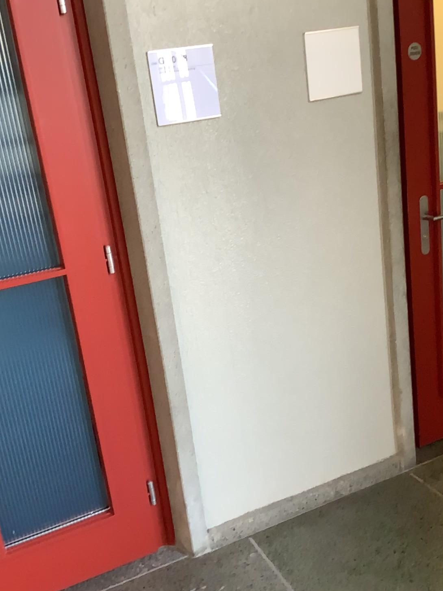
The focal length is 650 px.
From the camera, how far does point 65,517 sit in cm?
222

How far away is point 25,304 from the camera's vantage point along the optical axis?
6.51ft

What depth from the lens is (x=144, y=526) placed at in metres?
2.35

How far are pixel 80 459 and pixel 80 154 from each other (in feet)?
3.31

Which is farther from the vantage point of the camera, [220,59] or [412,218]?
[412,218]

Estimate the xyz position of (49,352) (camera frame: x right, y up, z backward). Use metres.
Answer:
(-0.54, -0.18, -2.05)

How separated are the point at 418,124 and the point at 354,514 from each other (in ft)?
4.83

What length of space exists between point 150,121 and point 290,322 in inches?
34.2

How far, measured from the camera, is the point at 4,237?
75.5 inches

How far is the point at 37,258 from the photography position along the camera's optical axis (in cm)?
197

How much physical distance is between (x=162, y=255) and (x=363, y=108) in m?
0.88

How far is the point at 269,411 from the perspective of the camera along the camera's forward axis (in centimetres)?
238

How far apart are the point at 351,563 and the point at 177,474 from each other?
650 millimetres

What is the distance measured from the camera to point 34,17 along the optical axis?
1799 millimetres

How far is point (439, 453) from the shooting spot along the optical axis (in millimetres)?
2757

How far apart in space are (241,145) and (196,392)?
85 centimetres

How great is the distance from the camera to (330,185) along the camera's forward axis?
7.44 feet

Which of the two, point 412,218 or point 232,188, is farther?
point 412,218

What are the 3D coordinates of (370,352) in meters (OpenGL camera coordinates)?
(0.57, -0.22, -2.51)

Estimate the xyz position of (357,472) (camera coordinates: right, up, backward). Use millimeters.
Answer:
(541, -701, -2615)

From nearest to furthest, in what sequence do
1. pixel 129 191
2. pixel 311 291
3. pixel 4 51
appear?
1. pixel 4 51
2. pixel 129 191
3. pixel 311 291

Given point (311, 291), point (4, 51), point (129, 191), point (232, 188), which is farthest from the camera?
point (311, 291)
